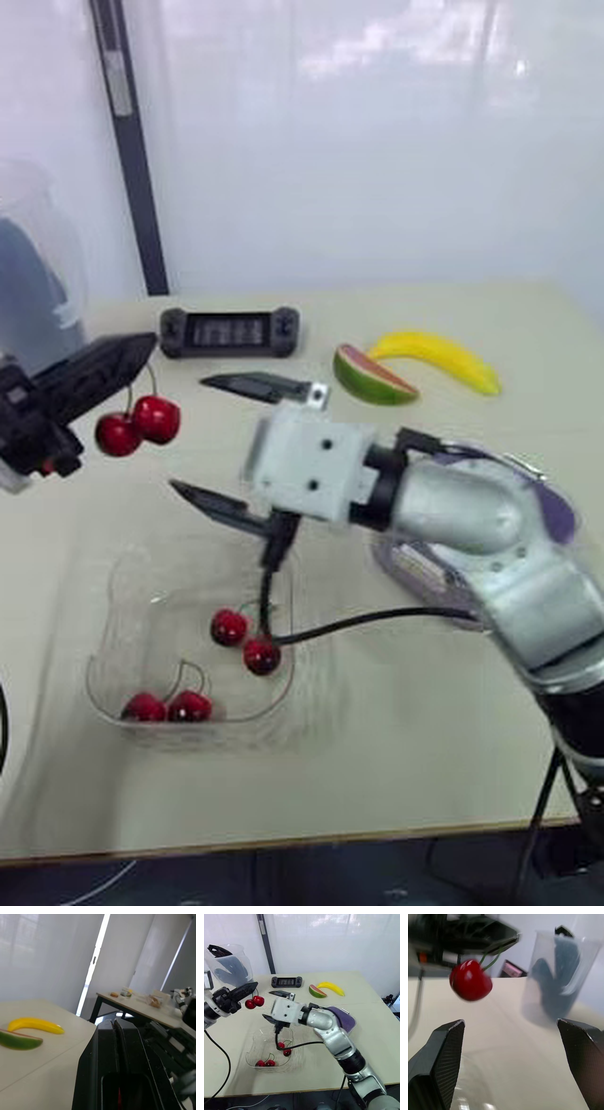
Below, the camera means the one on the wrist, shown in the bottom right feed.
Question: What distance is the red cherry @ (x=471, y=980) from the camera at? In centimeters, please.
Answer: The red cherry @ (x=471, y=980) sits about 12.8 centimeters away.

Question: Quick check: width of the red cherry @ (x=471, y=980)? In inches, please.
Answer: Somewhere near 1.2 inches.

